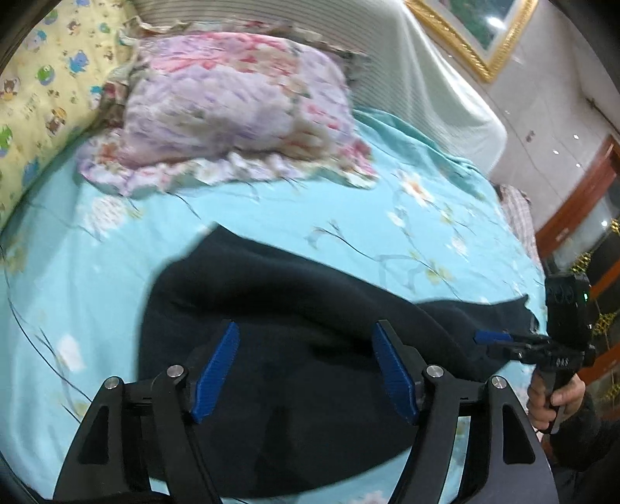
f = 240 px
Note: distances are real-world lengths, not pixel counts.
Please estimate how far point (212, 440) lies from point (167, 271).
Estimated: 13.0 centimetres.
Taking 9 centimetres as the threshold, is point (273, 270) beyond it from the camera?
yes
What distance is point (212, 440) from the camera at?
About 12.4 centimetres.
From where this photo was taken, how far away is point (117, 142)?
Close to 19.8 centimetres.
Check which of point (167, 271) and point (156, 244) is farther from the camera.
The farther one is point (156, 244).
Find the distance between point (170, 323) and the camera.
15.4 centimetres, roughly.
